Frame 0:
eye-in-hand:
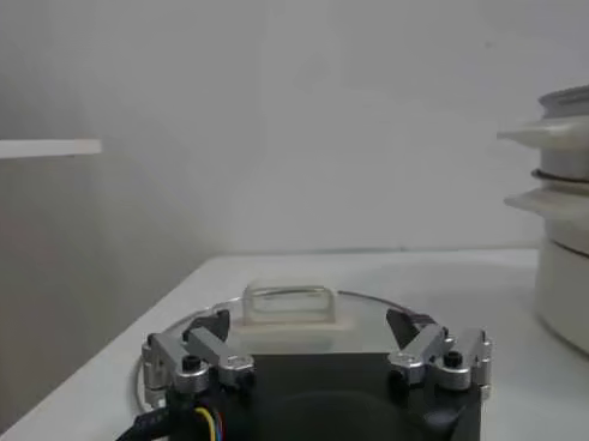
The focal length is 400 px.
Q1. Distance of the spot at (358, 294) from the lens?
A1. 500 mm

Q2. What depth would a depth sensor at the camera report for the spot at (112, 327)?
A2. 790 mm

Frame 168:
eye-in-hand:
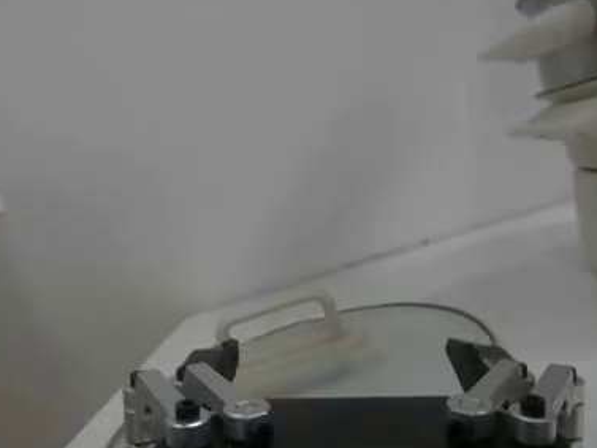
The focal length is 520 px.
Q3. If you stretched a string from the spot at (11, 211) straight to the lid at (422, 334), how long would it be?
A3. 601 mm

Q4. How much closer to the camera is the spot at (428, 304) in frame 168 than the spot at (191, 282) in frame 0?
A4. 143 mm

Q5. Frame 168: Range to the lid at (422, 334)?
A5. 404 mm

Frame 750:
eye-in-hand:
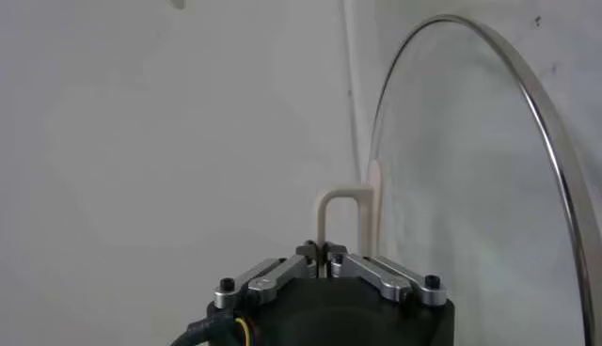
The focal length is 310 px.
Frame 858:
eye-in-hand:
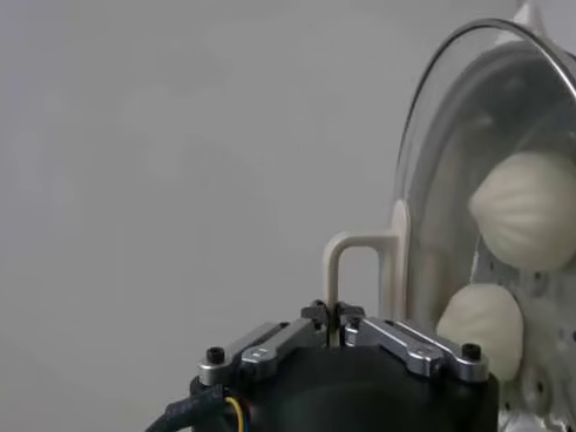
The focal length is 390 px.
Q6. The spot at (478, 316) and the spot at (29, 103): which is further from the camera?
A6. the spot at (29, 103)

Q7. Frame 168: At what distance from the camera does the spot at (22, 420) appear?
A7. 780 mm

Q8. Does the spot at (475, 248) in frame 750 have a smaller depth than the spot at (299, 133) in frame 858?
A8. yes

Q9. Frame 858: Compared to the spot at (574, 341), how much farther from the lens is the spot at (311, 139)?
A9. 336 mm

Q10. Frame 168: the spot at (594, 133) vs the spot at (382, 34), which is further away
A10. the spot at (382, 34)

